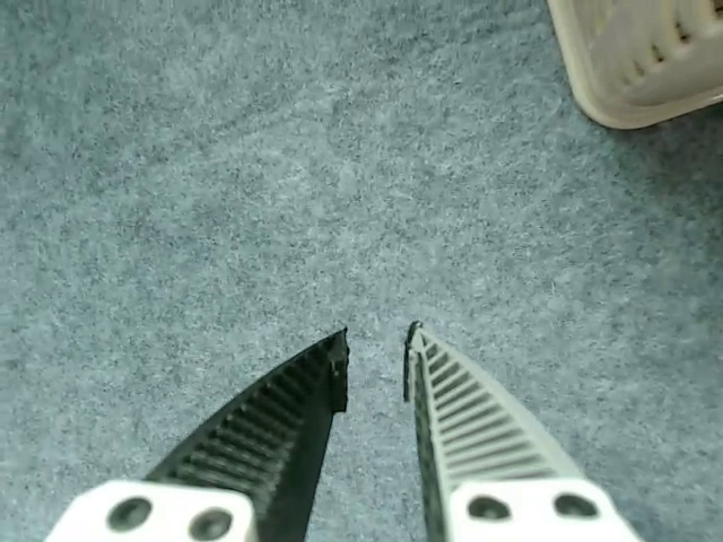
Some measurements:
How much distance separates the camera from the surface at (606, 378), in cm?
18.9 cm
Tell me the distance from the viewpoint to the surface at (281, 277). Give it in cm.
21.7 cm
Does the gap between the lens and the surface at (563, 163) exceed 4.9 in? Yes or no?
Yes
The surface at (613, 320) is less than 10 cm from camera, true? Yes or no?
No
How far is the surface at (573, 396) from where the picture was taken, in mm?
193 mm
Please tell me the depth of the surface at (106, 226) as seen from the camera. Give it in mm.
236 mm
